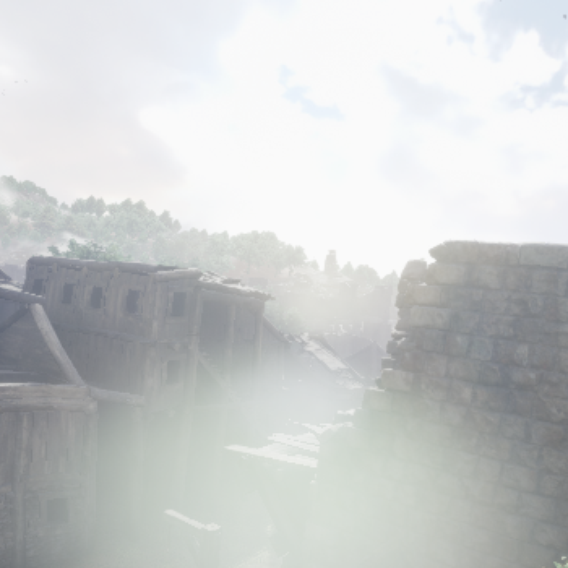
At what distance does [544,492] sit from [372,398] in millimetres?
3340

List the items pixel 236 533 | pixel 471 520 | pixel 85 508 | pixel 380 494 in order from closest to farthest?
pixel 471 520 < pixel 380 494 < pixel 85 508 < pixel 236 533

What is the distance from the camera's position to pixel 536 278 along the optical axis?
8.55 metres

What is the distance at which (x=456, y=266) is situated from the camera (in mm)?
9195

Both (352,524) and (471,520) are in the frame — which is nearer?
(471,520)

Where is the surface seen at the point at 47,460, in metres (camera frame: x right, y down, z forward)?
(-7.65, 5.80, 16.81)

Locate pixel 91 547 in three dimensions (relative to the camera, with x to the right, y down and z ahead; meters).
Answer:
(-6.86, 9.48, 18.00)

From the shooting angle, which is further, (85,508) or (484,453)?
(85,508)

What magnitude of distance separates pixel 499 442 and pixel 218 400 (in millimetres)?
19072

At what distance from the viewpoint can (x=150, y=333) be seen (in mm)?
20763

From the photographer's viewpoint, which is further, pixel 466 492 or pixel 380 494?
pixel 380 494

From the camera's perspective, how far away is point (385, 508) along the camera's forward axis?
30.6 feet

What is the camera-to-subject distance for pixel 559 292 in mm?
8342

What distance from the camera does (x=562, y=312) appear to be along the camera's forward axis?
8.28 meters

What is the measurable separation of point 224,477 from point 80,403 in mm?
12438

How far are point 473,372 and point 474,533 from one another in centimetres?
283

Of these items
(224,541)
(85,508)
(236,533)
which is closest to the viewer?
(85,508)

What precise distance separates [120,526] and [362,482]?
1493cm

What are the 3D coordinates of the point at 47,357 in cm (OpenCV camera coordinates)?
(-873, 286, 1968)

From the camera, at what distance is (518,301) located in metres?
8.64

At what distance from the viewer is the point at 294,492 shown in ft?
38.9

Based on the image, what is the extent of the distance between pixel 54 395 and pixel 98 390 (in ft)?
5.01

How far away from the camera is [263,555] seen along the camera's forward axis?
63.5ft
